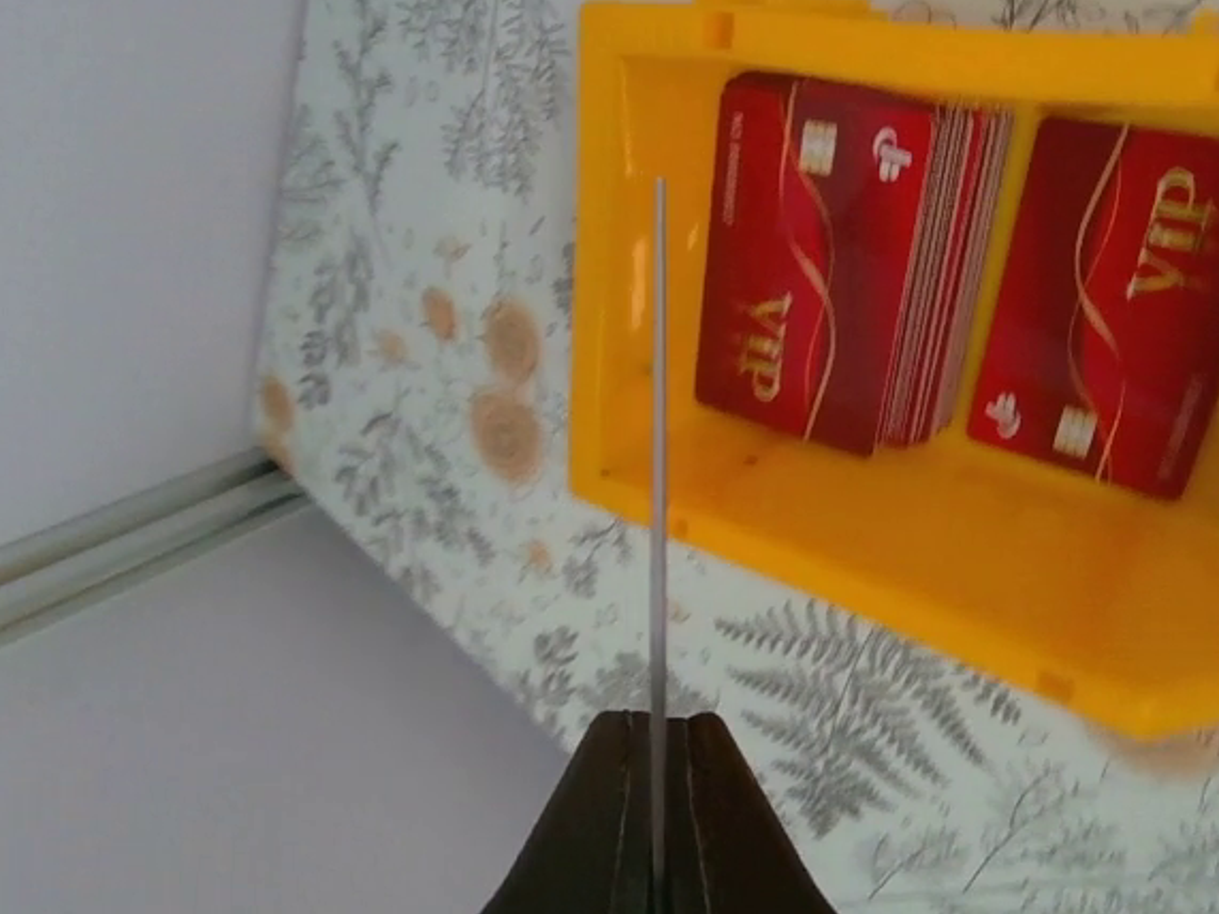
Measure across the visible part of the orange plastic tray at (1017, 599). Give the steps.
True size ≈ 12.1 cm
Opposite edges: (1034, 693), (1070, 34)
Size in pixels = √((1070 − 1034)² + (693 − 34)²) = 660 px
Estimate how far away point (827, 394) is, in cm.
23.7
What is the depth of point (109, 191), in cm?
34.6
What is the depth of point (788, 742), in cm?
33.2
